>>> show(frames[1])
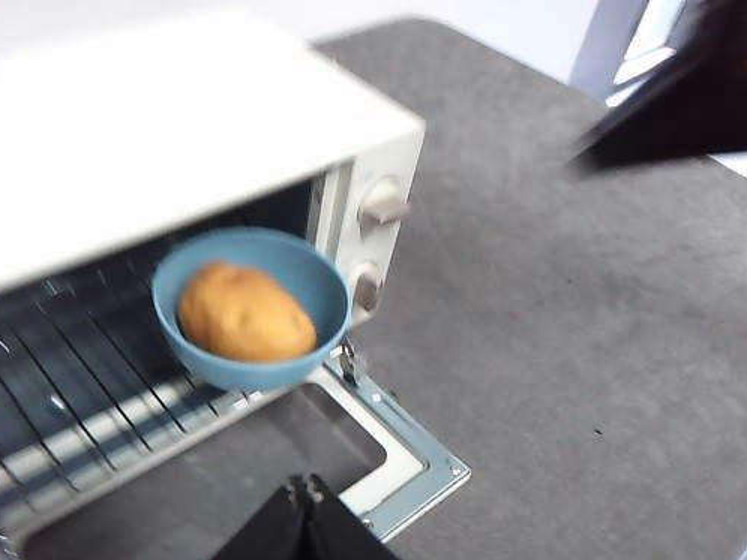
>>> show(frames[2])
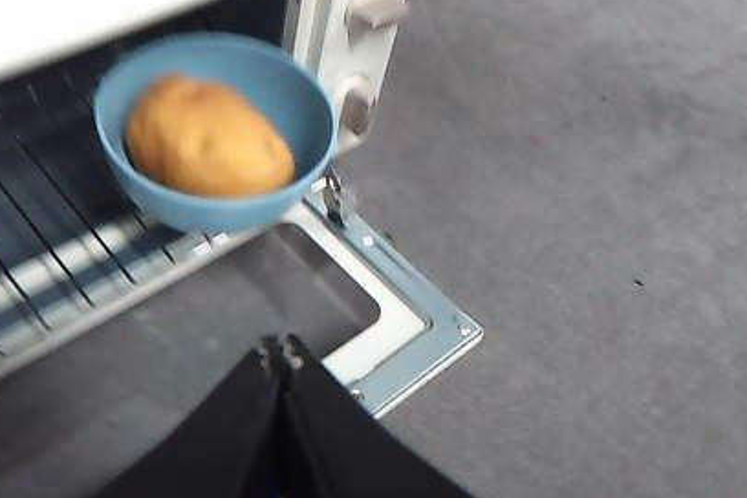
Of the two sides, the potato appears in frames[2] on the left.
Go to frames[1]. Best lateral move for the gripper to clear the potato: right.
